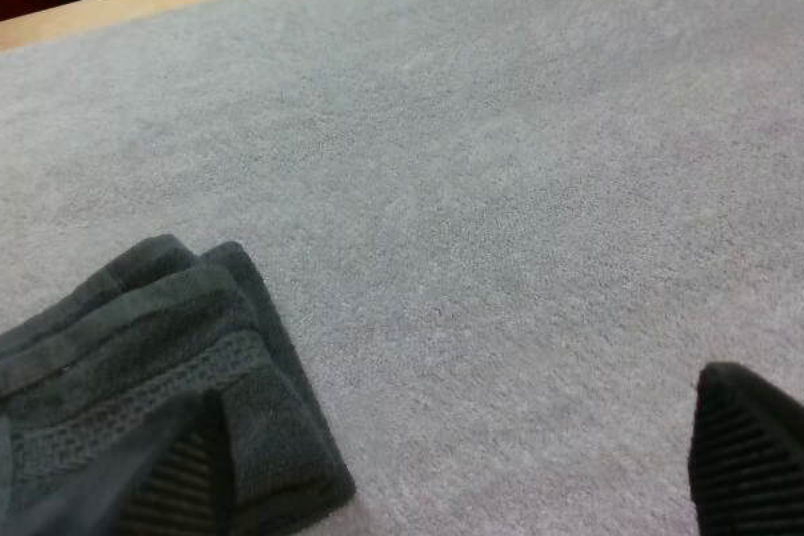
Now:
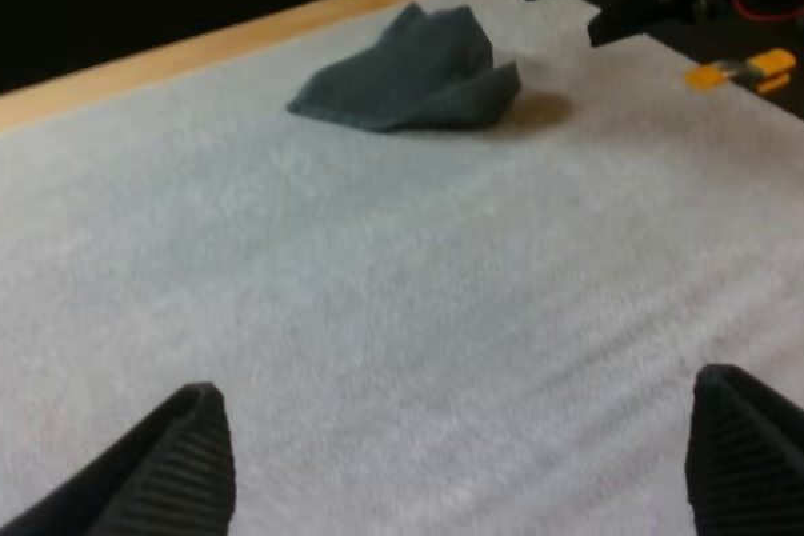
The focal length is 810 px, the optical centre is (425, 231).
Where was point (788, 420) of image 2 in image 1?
on the gripper
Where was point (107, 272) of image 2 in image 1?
[444, 91]
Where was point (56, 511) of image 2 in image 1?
on the gripper
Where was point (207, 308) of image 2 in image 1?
[541, 136]
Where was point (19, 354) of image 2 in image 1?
[355, 154]
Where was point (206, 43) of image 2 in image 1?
out of view
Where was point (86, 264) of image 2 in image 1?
[425, 81]
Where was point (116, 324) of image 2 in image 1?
[448, 140]
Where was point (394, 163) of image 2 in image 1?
[777, 7]
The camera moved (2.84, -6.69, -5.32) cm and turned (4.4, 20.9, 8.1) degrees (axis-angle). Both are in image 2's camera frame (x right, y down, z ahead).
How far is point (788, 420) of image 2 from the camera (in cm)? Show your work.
Match in image 1: it moves with the camera, so can't triangulate
Depth by eye ~ 8.2 cm
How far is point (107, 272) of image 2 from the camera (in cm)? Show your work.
Match in image 1: (444, 91)
Lens distortion: small
With the camera's turn undone = (444, 91) rotated by (-4.4, -20.9, -8.1) degrees = (122, 168)
Parallax in y = 168 - 272 = -104 px
Pixels from centre = 168 - 231 = -63 px
Depth = (focal length * move down - pixels from centre * move ahead) / parallax = (810 * (-6.69) - (-63) * (-5.32)) / (-104) = (-5418.9 - 335.16) / (-104) = -5754.06 / (-104) = 55.3 cm
